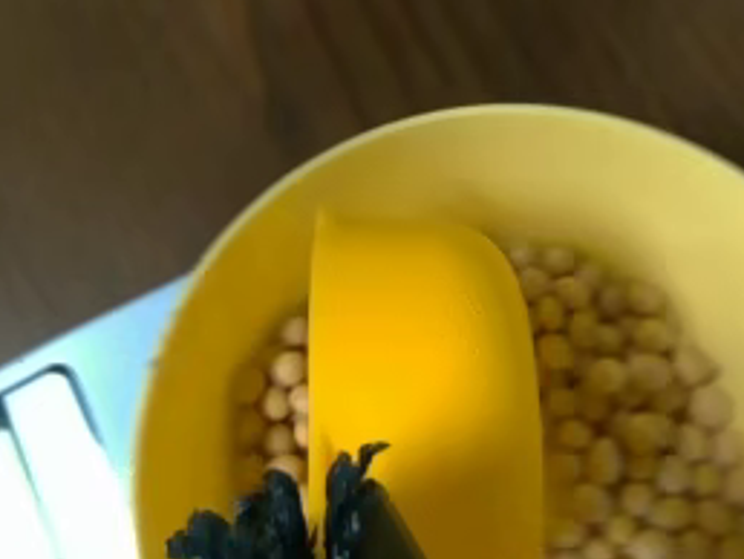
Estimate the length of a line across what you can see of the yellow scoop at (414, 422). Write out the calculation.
Actual size ≈ 2.9 cm
Edges: (312, 422), (537, 422)
Apparent size = 537 - 312 = 225 px
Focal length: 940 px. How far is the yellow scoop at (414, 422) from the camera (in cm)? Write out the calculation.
Depth = focal length · actual size / apparent size = 940 · 2.9 / 225 = 12.1 cm
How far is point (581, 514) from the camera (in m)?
0.170
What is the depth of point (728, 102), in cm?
23.9
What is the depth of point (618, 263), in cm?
17.7
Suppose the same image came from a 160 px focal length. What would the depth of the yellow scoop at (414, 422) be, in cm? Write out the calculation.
Depth = focal length · actual size / apparent size = 160 · 2.9 / 225 = 2.1 cm
